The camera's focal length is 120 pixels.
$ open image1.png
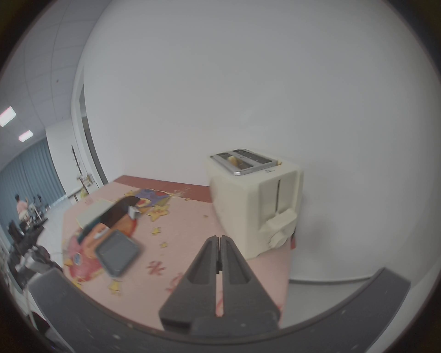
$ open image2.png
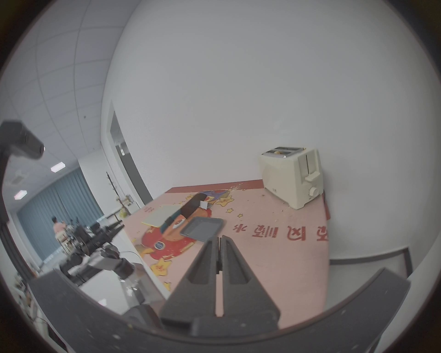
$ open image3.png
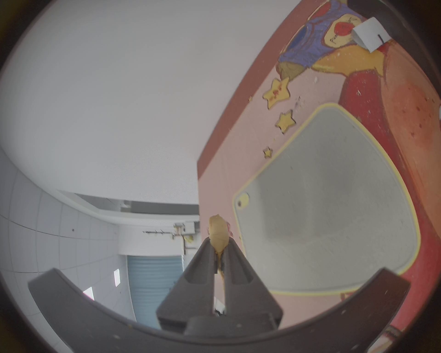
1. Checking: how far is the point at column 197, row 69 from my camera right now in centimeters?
about 23.8 cm
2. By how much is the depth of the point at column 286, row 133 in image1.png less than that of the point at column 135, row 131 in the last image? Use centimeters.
9.0 cm
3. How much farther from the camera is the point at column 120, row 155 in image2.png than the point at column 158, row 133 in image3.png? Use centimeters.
206.8 cm
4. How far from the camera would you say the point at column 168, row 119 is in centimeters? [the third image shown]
about 35.3 cm
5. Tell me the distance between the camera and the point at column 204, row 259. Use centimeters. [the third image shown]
about 6.2 cm
